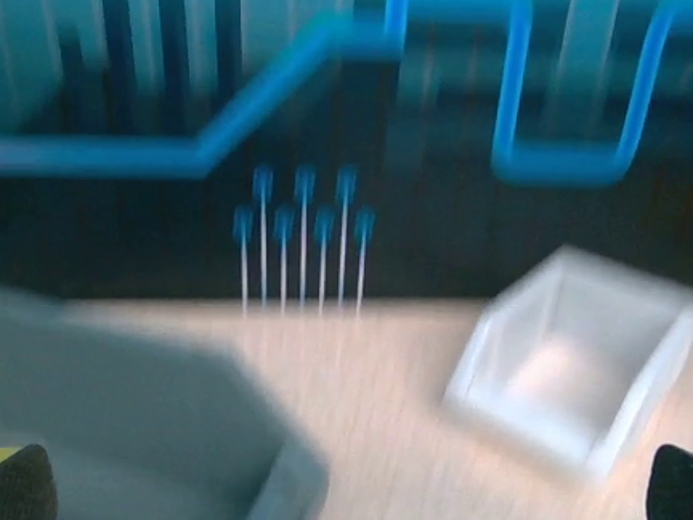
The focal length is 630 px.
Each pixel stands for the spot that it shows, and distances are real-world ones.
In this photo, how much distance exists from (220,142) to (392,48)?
0.165 m

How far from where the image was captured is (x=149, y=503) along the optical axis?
1.276 ft

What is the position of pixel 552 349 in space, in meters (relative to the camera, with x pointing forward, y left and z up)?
(0.564, -0.186, -0.080)

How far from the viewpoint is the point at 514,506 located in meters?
0.405

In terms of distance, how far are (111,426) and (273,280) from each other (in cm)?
23.3

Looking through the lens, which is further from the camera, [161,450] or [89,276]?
[89,276]

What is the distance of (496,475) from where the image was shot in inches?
16.83

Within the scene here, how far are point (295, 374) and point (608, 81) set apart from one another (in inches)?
14.31

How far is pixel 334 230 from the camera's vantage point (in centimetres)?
58.0

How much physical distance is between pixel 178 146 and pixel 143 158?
0.033 m

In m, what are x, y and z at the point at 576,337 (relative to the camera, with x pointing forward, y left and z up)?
(0.560, -0.206, -0.070)

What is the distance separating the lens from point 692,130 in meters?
0.556

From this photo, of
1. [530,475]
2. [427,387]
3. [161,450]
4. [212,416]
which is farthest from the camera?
[427,387]

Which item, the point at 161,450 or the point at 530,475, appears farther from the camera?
the point at 530,475

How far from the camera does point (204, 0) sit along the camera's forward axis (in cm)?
48.6

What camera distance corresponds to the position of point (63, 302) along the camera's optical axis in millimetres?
597

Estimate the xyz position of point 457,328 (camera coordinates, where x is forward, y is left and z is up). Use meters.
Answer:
(0.587, -0.104, -0.064)

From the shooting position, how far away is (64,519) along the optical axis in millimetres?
377

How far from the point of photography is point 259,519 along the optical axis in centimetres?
31.8

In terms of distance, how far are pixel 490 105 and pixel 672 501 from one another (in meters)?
0.485

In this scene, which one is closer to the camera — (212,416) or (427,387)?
(212,416)

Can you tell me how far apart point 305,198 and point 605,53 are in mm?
283

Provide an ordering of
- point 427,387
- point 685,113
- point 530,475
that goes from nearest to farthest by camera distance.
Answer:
point 530,475 < point 427,387 < point 685,113
